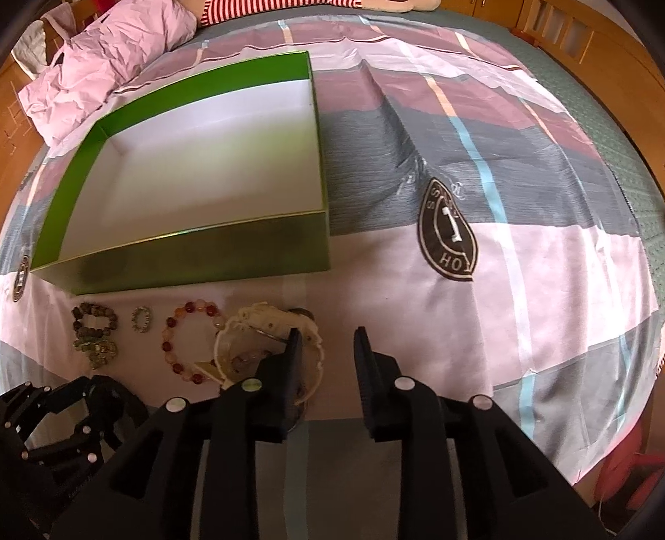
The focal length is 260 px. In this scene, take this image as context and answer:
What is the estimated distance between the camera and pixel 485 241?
0.617 feet

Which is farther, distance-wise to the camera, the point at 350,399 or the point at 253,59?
the point at 253,59

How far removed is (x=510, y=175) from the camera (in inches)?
8.45

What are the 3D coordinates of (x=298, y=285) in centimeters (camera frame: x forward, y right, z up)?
(17.6, -2.3, -1.1)

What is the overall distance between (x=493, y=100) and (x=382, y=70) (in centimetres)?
17.1

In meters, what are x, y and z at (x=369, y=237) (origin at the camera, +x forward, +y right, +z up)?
(0.190, 0.027, 0.024)

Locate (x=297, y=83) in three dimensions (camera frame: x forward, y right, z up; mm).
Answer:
(221, -36, 197)

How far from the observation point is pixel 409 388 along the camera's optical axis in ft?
0.24

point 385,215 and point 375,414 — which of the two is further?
point 385,215

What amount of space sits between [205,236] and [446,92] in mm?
354

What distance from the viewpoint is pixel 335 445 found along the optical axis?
0.452ft

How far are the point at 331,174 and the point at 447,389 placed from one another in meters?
0.19

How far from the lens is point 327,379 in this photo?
154 millimetres

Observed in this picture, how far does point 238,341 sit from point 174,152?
0.775 ft

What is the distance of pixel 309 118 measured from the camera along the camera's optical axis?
242 millimetres

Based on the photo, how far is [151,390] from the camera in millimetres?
147

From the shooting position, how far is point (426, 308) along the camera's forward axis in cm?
16.7

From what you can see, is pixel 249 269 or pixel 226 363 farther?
pixel 249 269

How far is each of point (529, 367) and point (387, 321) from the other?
127 mm

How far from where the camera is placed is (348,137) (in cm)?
23.0

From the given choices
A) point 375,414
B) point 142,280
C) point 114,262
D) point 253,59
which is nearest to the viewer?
point 375,414

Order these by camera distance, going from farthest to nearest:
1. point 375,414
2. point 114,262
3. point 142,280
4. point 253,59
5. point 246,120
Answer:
point 246,120
point 253,59
point 142,280
point 114,262
point 375,414

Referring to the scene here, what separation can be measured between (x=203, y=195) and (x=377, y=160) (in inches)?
6.36
